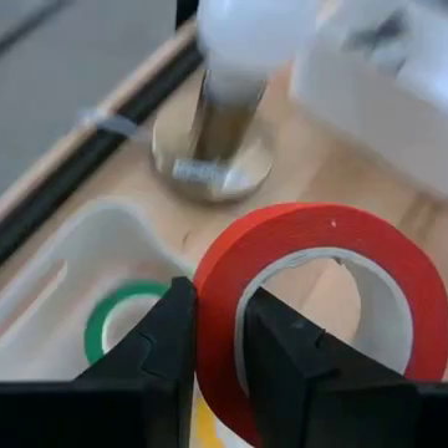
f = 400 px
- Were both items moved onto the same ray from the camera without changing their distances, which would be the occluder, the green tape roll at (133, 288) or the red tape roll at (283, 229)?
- the red tape roll
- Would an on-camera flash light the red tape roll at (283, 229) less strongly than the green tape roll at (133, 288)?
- no
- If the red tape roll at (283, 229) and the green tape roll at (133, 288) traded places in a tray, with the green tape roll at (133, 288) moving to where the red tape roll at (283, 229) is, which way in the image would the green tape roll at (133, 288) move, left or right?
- right
